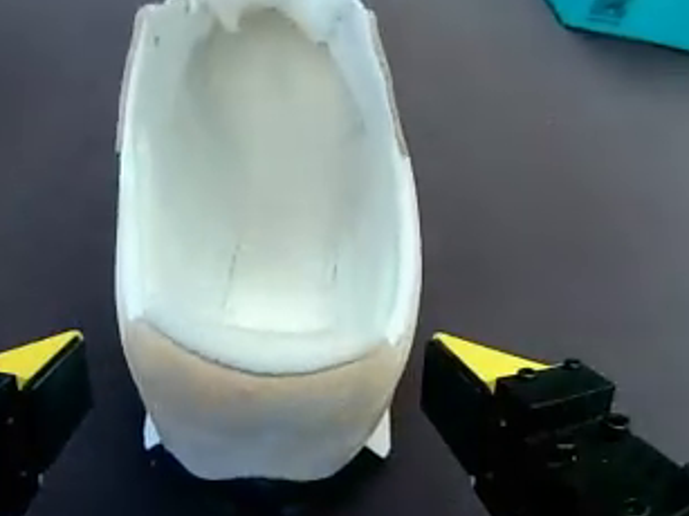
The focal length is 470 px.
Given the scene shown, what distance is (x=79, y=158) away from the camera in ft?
0.75

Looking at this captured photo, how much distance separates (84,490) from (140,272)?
123mm

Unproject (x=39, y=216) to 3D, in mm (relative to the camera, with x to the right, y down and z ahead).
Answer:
(-157, -16, 208)

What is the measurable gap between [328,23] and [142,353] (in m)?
0.12

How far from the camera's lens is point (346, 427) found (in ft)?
0.36

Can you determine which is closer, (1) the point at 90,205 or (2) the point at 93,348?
(2) the point at 93,348

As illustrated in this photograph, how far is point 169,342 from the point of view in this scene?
0.10 m

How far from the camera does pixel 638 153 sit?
28.0 centimetres

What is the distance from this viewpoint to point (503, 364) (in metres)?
0.10

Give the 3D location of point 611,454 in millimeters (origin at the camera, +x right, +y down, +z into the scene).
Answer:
(46, 35, 66)

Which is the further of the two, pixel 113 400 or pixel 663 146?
pixel 663 146

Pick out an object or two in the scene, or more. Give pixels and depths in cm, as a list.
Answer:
- shoe (272,404): 9.8 cm

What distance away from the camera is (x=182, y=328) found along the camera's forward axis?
96 mm

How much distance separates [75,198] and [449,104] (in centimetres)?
22.5

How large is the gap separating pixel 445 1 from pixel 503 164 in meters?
0.17

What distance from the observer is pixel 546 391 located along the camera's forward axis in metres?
0.08

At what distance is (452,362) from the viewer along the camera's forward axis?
10.7cm

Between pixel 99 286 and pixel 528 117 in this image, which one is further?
pixel 528 117
